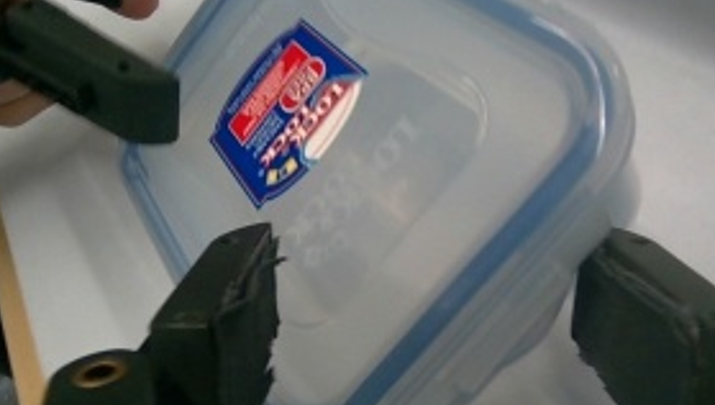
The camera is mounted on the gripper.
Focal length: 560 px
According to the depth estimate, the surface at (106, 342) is 199mm from the camera.
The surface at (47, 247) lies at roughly 241mm from the camera.
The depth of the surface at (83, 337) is 205mm.
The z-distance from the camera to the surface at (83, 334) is 206mm.
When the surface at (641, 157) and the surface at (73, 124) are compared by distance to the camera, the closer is the surface at (641, 157).
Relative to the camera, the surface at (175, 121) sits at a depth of 140mm.
